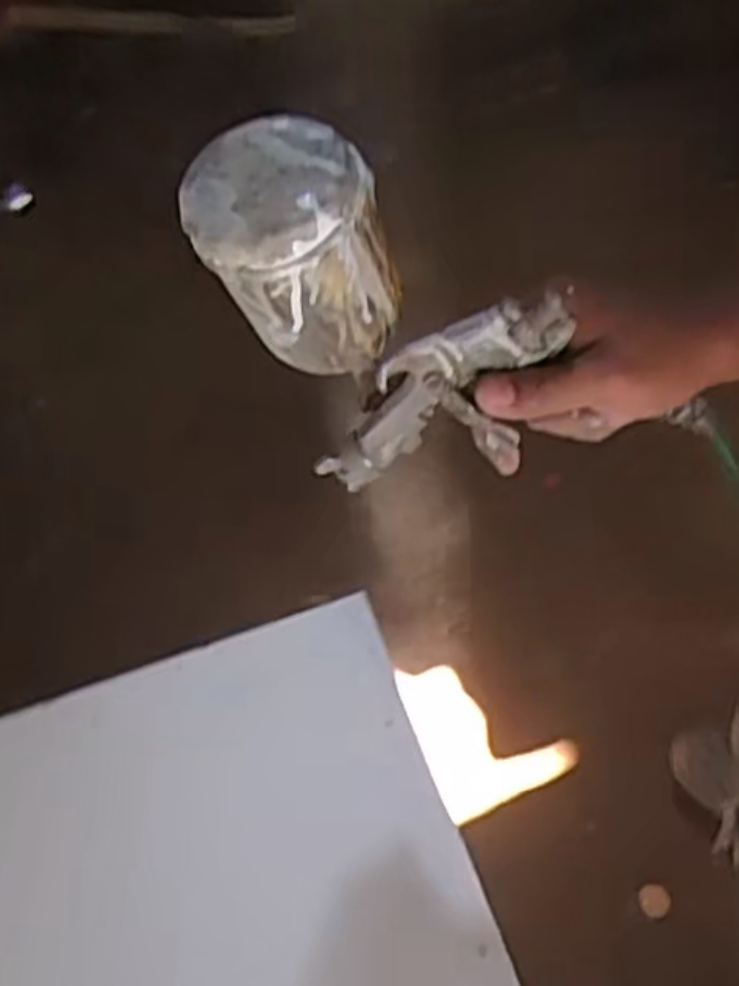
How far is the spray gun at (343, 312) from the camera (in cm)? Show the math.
Opposite edges: (178, 193), (520, 444)
Real size ≈ 20.0 cm
Size in the image = √((520 - 178)² + (444 - 193)²) = 424 px
Focal length ≈ 980 px
Depth = focal length · real size / size in the image = 980 · 20.0 / 424 = 46.2 cm
